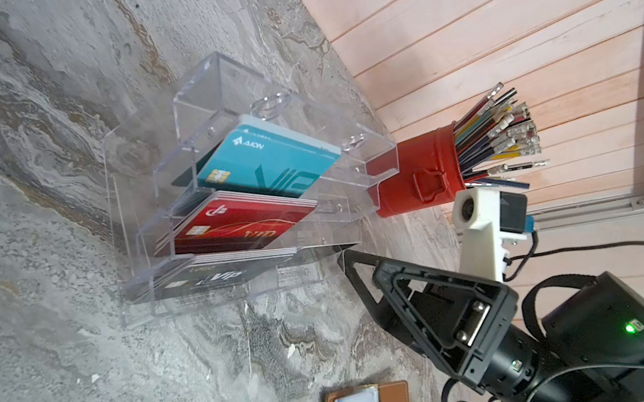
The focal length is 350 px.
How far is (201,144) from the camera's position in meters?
0.148

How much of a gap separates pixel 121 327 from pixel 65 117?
10.9 centimetres

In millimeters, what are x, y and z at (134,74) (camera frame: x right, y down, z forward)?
(-120, -74, 218)

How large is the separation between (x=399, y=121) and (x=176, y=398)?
0.570m

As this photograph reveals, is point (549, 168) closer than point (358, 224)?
No

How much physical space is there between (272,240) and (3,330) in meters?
0.145

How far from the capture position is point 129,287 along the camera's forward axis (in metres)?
0.175

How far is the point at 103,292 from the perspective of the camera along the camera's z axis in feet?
0.560

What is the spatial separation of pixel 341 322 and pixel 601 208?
0.745 metres

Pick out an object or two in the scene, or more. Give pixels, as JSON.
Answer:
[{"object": "clear acrylic rack", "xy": [207, 82]}]

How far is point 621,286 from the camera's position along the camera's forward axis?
27.4 centimetres

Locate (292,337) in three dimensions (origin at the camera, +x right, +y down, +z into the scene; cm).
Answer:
(-2.7, 11.0, 29.1)

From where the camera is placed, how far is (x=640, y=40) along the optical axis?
54.1 centimetres

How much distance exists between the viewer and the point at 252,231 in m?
0.203

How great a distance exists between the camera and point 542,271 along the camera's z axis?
2.792 ft

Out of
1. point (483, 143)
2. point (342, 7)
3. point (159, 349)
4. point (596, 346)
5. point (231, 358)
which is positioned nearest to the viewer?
point (159, 349)

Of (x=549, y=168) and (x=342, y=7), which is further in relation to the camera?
(x=549, y=168)

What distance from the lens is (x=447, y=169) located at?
0.437 meters
